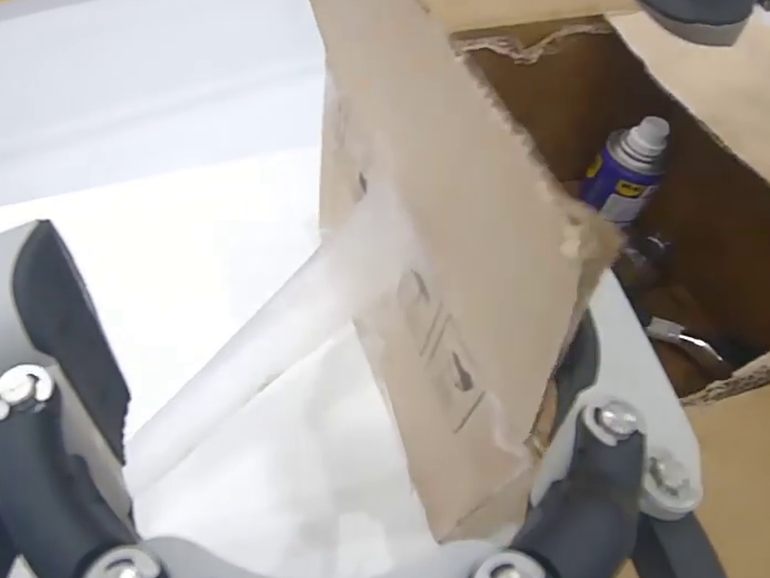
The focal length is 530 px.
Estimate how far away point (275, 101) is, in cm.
148.0
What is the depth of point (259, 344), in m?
0.250
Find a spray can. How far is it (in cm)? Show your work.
Location: (629, 167)
Edge pixels: (601, 150), (659, 184)
Apparent size = sqrt((659 - 601)^2 + (184 - 150)^2) = 67 px
Physical size ≈ 4.1 cm
Distance = focal length * physical size / apparent size = 530 * 4.1 / 67 = 32.4 cm
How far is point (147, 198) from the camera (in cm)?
44.6
